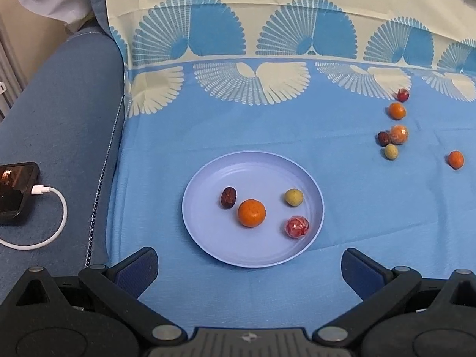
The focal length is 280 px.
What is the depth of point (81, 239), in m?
0.298
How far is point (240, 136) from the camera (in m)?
0.514
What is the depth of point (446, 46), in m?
0.671
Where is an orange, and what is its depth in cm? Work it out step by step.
Location: (252, 212)
Endpoints: (237, 213), (265, 213)
Size in the image = 265 - 237 = 28 px
Real size ≈ 3.8 cm
Depth = focal length · real size / size in the image = 280 · 3.8 / 28 = 38.0 cm
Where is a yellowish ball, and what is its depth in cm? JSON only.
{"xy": [294, 198], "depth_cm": 40.4}
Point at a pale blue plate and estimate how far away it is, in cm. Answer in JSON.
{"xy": [259, 176], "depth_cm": 44.3}
